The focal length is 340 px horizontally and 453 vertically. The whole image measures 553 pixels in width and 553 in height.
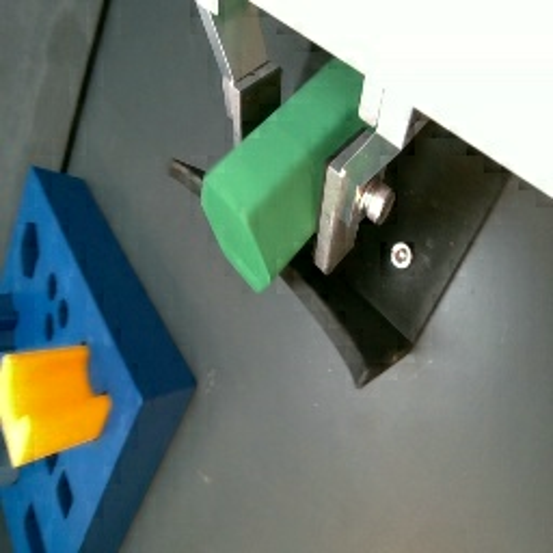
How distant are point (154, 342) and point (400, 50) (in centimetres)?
23.5

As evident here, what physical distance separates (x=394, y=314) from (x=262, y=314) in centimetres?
8.8

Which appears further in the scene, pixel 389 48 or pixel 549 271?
pixel 549 271

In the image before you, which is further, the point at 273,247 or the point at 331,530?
the point at 331,530

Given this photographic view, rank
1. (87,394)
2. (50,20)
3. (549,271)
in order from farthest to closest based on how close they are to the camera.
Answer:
(50,20) → (87,394) → (549,271)

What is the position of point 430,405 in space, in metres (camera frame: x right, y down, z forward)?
(0.081, 0.047, 0.168)

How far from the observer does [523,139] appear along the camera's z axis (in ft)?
0.197

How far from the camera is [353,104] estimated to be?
0.137 metres

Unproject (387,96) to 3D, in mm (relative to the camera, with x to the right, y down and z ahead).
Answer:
(33, -39, 95)

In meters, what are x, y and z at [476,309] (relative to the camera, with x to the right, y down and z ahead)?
(0.097, 0.011, 0.158)

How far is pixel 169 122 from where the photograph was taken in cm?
28.4

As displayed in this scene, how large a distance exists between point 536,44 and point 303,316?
0.164 metres

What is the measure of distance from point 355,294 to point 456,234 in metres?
0.052

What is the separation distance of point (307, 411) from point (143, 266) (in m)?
0.177

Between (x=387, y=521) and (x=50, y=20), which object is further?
(x=50, y=20)

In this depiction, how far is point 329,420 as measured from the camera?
0.651 feet

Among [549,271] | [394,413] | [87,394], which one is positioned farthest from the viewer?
[87,394]

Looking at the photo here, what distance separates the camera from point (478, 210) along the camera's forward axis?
153 mm

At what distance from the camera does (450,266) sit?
0.159 m

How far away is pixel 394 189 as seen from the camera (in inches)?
6.84

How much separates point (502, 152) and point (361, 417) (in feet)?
0.478

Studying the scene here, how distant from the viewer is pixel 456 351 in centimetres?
16.2

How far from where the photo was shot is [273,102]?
0.484ft
